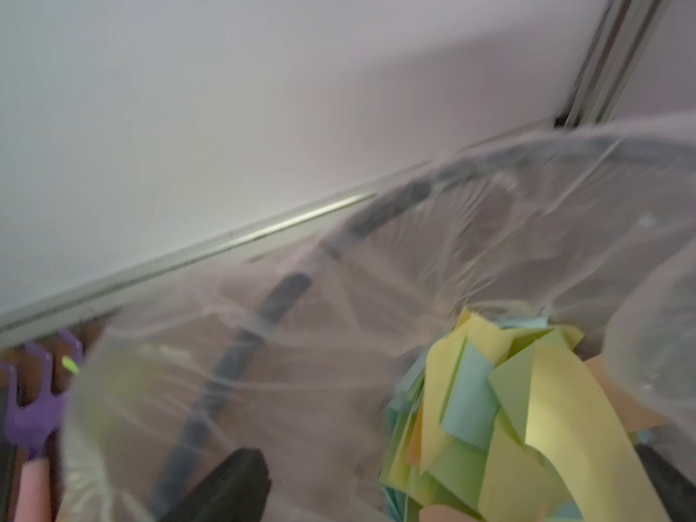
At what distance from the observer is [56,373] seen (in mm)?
451

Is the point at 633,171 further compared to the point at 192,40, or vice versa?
the point at 192,40

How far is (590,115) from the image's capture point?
1.294ft

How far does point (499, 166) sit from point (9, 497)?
536 mm

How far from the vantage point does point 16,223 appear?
362 millimetres

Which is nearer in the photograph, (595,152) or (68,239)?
(595,152)

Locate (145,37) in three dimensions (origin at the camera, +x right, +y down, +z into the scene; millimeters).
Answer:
(-118, -126, 245)

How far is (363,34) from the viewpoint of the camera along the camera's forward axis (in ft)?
0.882

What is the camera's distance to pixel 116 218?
38.3 cm

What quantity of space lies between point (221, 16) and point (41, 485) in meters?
0.420

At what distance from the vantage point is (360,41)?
0.274 m

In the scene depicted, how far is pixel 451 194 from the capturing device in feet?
0.388

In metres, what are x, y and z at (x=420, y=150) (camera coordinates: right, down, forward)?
(0.086, -0.120, 0.412)

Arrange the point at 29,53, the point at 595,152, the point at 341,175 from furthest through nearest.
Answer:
the point at 341,175 → the point at 29,53 → the point at 595,152

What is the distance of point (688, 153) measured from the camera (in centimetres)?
9.0

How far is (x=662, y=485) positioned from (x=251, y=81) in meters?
0.308

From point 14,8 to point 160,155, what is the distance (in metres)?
0.116

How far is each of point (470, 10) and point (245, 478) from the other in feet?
1.038

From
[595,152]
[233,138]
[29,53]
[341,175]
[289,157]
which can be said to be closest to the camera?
[595,152]

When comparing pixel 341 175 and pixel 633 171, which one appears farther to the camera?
pixel 341 175

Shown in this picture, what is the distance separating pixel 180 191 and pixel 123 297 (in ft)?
0.534

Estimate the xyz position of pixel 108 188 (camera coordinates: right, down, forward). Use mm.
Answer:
(-193, -57, 349)

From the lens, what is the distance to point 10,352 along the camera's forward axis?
0.476 meters
